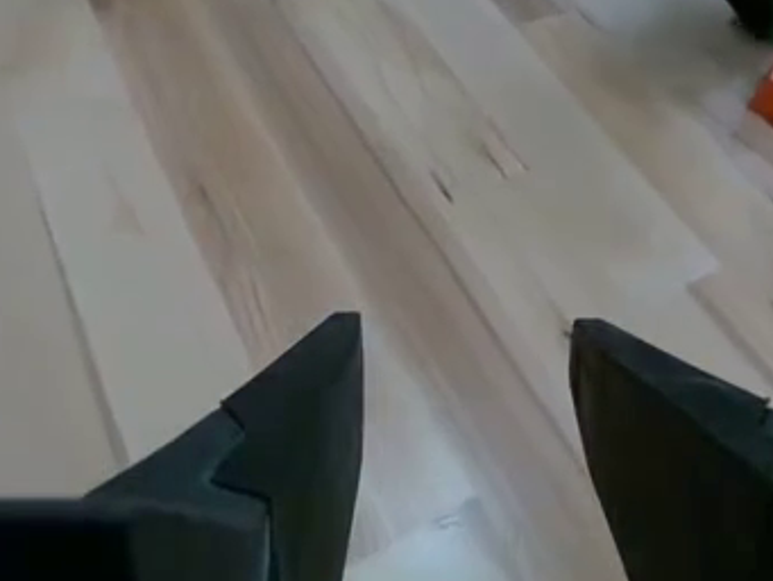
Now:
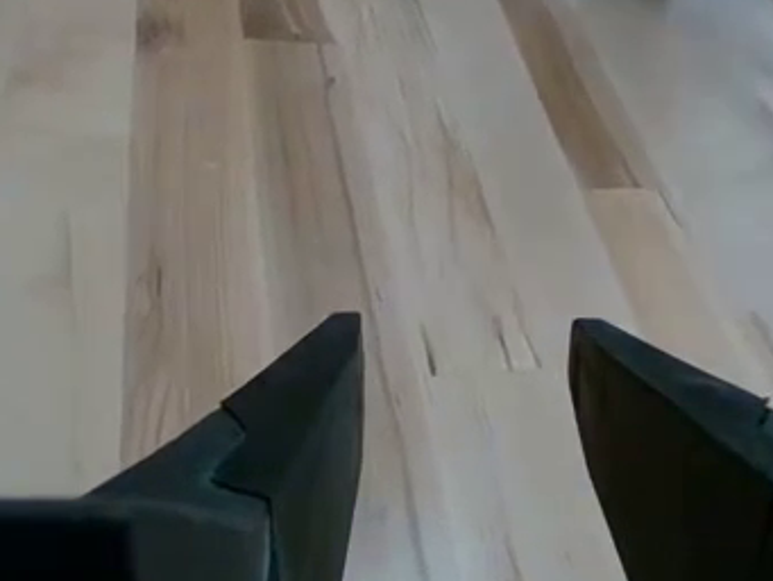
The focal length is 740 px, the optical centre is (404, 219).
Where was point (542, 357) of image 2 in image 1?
[527, 161]
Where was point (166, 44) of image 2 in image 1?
[117, 2]
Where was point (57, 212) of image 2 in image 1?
[96, 166]
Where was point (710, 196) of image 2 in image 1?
[618, 3]
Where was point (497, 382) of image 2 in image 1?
[501, 192]
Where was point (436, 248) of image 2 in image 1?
[415, 106]
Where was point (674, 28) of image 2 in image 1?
out of view
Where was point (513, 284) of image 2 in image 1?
[486, 116]
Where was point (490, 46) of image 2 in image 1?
out of view
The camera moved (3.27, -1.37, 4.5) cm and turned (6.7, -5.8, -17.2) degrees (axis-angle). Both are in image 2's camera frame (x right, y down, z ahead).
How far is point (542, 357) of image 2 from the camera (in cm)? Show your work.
In image 1: (527, 161)
Lens distortion: small
Without the rotation = (527, 161) rotated by (-6.7, 5.8, 17.2) degrees = (604, 297)
Shift in x = 604 − 542 = 62 px
Pixels from centre = 604 − 404 = 200 px
Depth = (focal length × move right − pixels from centre × move ahead) / shift = (740 × 3.27 − 200 × 4.5) / 62 = (2419.8 − 900) / 62 = 1519.8 / 62 = 24.5 cm
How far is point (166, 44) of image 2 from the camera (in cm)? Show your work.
In image 1: (117, 2)
Lens distortion: small
Without the rotation = (117, 2) rotated by (-6.7, 5.8, 17.2) degrees = (266, 38)
Shift in x = 266 − 166 = 100 px
Pixels from centre = 266 − 404 = -138 px
Depth = (focal length × move right − pixels from centre × move ahead) / shift = (740 × 3.27 − (-138) × 4.5) / 100 = (2419.8 − (-621)) / 100 = 3040.8 / 100 = 30.4 cm
